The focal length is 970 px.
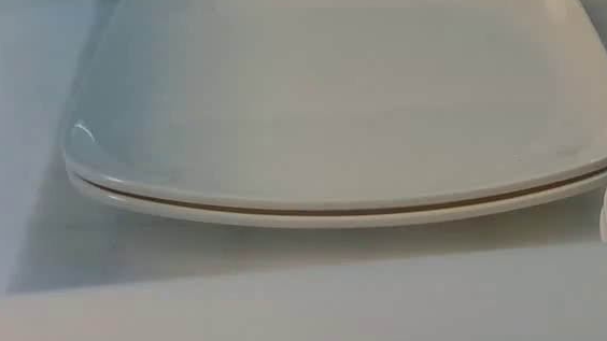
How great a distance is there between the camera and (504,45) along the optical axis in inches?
19.00

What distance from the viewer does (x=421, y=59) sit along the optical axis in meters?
0.478

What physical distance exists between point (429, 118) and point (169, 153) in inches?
4.52

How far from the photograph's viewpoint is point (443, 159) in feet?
1.327

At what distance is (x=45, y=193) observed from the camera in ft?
1.358

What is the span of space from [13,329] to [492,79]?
13.42 inches

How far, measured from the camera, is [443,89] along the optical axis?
45.3 cm

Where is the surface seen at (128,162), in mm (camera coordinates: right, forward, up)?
(-68, 397, 3)

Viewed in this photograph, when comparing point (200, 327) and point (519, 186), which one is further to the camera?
point (519, 186)

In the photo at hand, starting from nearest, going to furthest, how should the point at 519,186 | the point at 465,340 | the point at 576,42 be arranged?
the point at 465,340 → the point at 519,186 → the point at 576,42

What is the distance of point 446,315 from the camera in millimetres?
147

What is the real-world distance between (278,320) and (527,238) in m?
0.242

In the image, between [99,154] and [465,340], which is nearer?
[465,340]

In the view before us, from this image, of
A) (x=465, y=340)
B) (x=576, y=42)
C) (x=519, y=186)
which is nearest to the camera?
(x=465, y=340)

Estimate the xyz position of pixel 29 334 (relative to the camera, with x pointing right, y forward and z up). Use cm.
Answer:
(-4.0, 15.2, -2.4)

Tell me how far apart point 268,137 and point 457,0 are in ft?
0.541

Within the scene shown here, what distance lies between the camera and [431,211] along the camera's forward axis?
36.7 cm

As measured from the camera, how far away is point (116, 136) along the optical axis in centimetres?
41.1

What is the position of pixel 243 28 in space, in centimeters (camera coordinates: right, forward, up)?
(-3.0, 50.3, 7.2)

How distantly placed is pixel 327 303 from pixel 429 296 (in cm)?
1.6

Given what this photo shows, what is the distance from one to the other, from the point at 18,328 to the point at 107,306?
0.042 ft

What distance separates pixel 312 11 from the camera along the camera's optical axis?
0.521 metres

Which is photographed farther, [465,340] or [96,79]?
[96,79]
